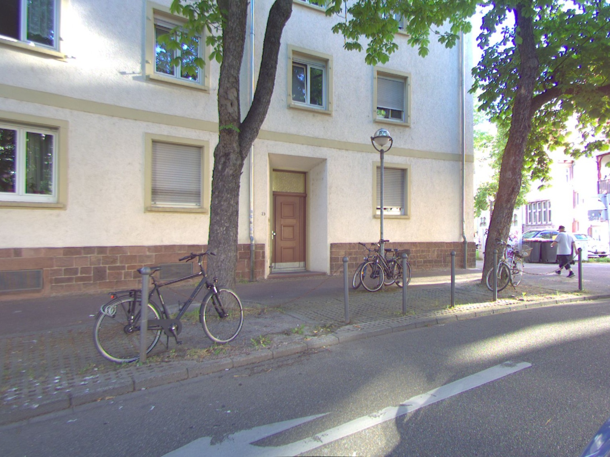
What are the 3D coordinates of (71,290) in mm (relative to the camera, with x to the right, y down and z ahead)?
(-4832, 1226, 8108)

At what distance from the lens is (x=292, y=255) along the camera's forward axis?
460 inches

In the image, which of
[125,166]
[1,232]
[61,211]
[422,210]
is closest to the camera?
[1,232]

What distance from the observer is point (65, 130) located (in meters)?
8.09

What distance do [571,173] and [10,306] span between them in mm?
46643

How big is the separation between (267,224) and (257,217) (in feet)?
1.27

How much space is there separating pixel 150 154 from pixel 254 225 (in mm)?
3060

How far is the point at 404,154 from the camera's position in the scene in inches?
494

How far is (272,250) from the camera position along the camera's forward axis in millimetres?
11298

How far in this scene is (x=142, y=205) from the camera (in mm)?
8935

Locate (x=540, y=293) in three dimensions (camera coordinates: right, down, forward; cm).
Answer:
(524, 140, 822)

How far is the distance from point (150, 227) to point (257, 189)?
2.89 metres

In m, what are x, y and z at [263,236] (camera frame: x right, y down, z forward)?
(-1.13, 0.21, 10.49)

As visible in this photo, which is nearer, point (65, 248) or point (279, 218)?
point (65, 248)

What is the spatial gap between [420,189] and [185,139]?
25.3 ft

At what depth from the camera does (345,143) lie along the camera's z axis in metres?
11.7

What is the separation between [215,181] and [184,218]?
355 centimetres

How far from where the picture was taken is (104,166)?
8.52m

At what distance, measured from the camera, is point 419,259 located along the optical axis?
12660 millimetres

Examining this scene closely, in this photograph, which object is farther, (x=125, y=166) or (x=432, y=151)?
(x=432, y=151)

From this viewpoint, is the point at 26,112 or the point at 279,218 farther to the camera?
the point at 279,218

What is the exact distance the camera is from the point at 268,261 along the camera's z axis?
1053 centimetres

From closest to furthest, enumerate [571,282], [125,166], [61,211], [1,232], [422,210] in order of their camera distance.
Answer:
[1,232] < [61,211] < [125,166] < [571,282] < [422,210]
